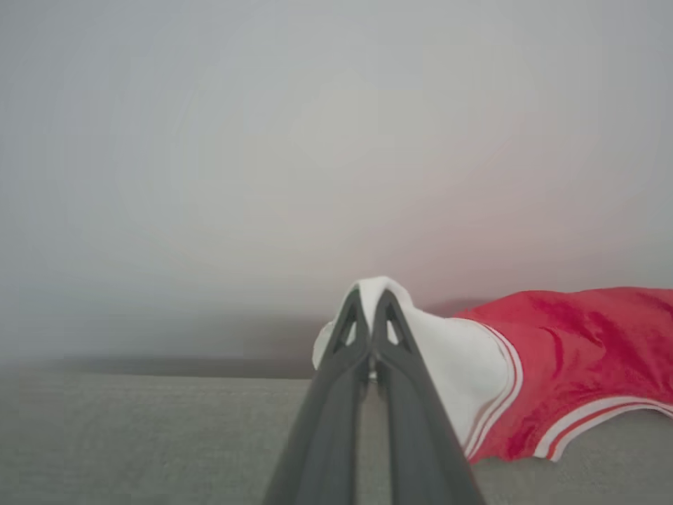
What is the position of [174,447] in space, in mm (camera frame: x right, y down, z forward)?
(-90, 109, 203)

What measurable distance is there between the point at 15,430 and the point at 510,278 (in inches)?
14.34

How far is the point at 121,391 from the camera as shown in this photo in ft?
0.773

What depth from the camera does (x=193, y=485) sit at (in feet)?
0.616

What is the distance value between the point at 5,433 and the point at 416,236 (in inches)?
11.69

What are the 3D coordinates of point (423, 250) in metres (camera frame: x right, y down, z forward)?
(0.078, -0.002, 0.307)

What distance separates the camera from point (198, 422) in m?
0.219

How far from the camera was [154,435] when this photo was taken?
0.207m

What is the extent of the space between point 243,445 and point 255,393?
0.041 metres

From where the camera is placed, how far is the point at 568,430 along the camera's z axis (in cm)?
22.2

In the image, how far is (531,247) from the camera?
303 millimetres

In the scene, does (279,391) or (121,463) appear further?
(279,391)

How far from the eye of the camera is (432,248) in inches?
12.08

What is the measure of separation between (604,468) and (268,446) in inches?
8.63

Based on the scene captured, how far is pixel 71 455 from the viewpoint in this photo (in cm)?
19.4
